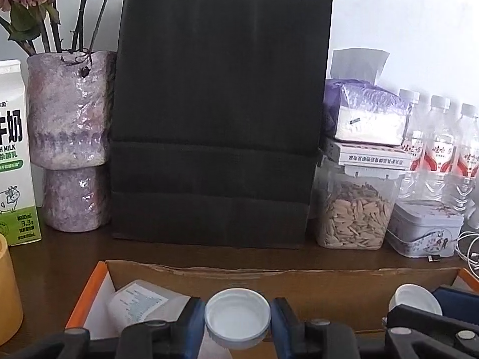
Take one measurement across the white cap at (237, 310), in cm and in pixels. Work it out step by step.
Actual size: about 2.2 cm
Edges: (237, 288), (237, 350)
Size in the image = 350 - 288 = 62 px
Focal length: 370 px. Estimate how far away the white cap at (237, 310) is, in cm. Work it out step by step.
Distance from the camera = focal length * actual size / size in the image = 370 * 2.2 / 62 = 13.1 cm
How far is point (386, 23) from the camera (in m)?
0.48
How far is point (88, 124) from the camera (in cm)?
41.7
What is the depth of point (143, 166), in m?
0.44
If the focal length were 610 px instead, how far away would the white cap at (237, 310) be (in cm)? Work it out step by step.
Distance from the camera = focal length * actual size / size in the image = 610 * 2.2 / 62 = 21.6 cm
